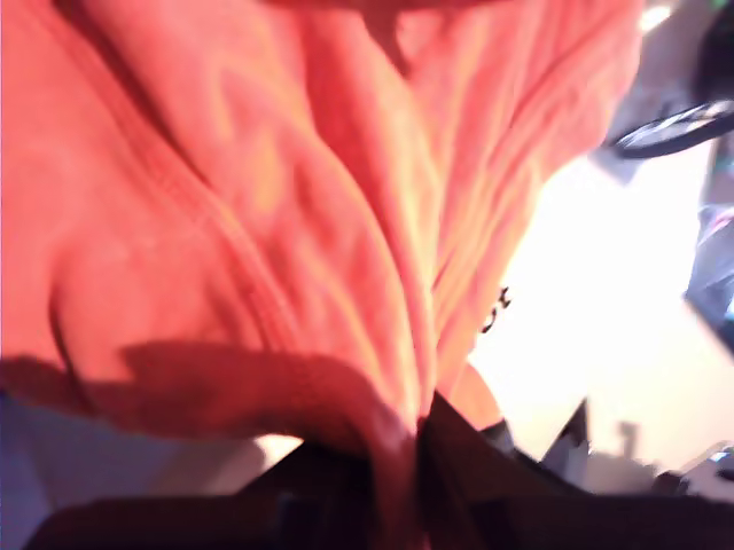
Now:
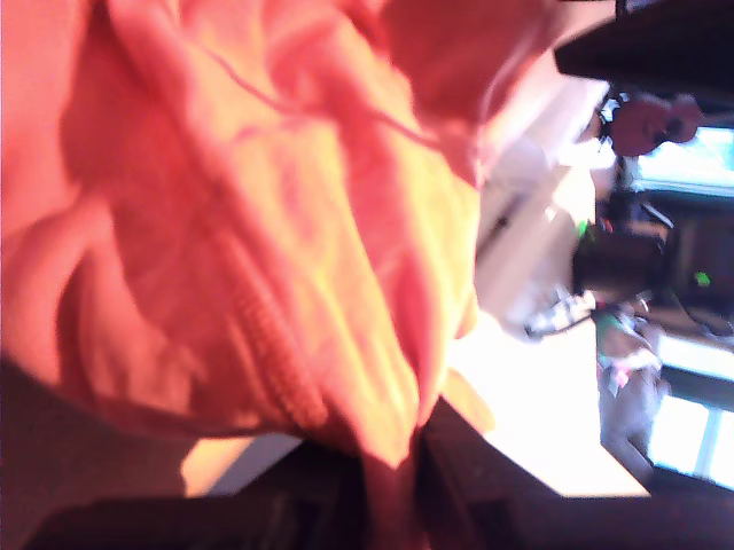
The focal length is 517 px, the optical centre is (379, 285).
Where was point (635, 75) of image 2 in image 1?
moved
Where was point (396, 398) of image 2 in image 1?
moved
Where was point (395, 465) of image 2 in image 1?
moved
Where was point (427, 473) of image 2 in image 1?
on the gripper
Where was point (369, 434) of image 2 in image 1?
moved
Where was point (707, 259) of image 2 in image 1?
out of view
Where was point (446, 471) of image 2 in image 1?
on the gripper
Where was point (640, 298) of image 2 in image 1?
out of view
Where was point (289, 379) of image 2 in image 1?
moved
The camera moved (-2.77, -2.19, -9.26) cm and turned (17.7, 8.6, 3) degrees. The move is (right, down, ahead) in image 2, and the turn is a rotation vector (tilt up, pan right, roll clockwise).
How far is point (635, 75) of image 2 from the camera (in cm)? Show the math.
Match in image 1: it moved, so can't triangulate
Estimated depth ≈ 15.9 cm
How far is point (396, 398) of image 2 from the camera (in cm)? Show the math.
Match in image 1: it moved, so can't triangulate
Estimated depth ≈ 8.9 cm
